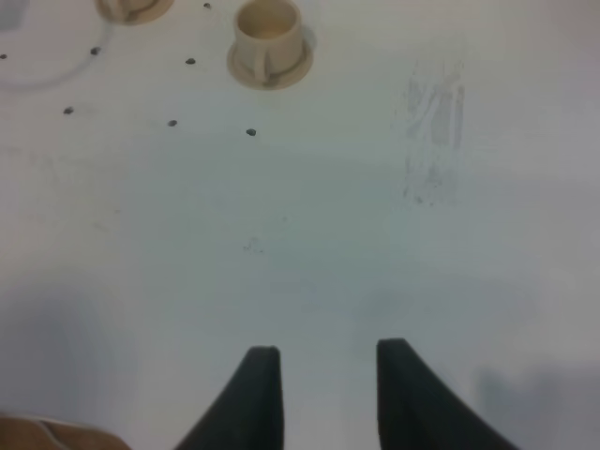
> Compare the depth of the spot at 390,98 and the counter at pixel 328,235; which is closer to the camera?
The counter at pixel 328,235 sits closer.
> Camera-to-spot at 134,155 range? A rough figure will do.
Somewhere near 43 centimeters.
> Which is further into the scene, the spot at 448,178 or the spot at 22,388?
The spot at 448,178, it's more distant.
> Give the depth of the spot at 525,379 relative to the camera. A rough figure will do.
33 centimeters or so.
